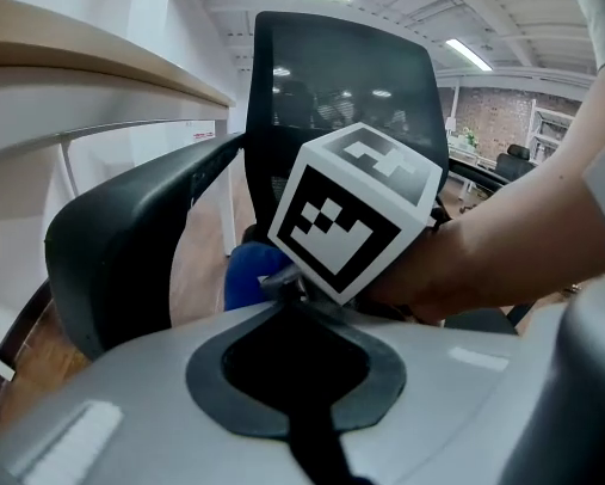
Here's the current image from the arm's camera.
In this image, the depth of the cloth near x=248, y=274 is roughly 22 centimeters.
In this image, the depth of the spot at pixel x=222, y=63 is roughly 252 centimeters.
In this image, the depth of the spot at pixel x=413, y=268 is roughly 10 centimeters.
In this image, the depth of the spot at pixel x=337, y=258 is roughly 9 centimeters.
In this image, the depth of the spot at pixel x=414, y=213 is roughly 7 centimeters.
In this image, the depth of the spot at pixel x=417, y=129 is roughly 34 centimeters.
